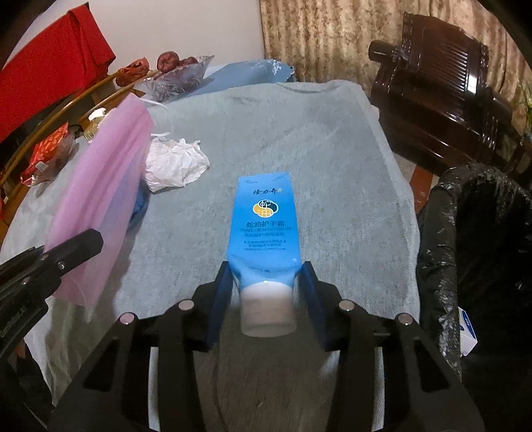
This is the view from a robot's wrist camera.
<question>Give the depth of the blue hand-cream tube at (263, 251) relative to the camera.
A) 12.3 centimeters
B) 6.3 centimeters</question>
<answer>A)</answer>
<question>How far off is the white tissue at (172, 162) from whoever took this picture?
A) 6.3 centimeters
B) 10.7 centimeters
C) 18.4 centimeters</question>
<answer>C)</answer>
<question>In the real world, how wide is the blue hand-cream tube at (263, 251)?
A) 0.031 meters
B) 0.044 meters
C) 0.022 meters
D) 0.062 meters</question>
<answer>B)</answer>
